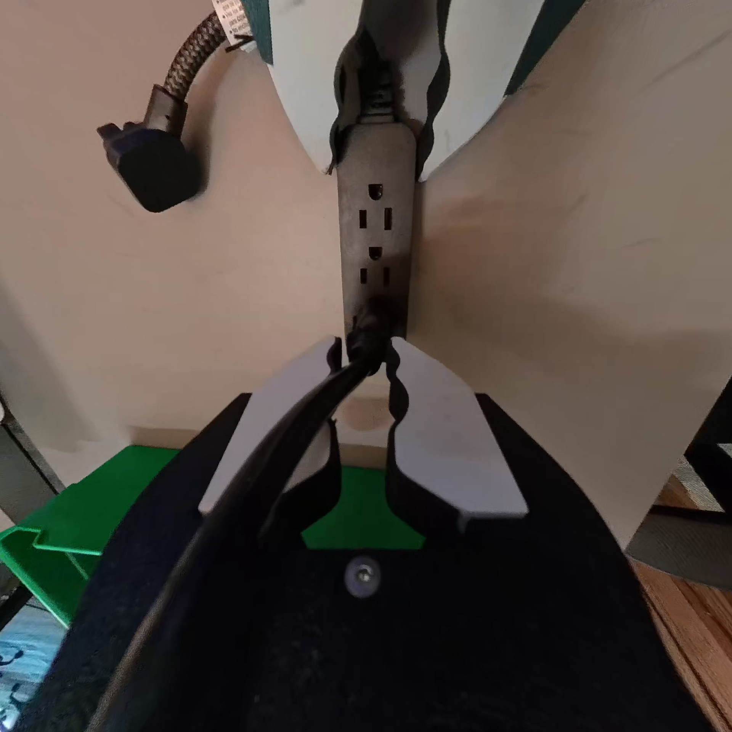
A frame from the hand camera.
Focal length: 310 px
1. What's the z-distance of the point at x=184, y=190 from the camera?
It's roughly 16.8 centimeters from the lens.
2. For the point at x=44, y=76 and the point at x=304, y=364, which is farther from the camera?
The point at x=44, y=76 is further.
3. Not the pixel distance, the real one: how far is the point at x=184, y=190 from the point at x=358, y=171?
It comes to 9.8 centimeters.
4. is the point at x=191, y=203 behind the point at x=358, y=171 depth-wise
Return a boolean.
true
5. Judging from the image, how far is the point at x=191, y=203 from the point at x=44, y=76?
Close to 8.7 centimeters.
6. Tell me the distance from the viewpoint to the point at x=689, y=180.
Around 15.5 centimeters.
7. camera to the point at x=410, y=323 distance pls
About 20.8 centimeters from the camera.
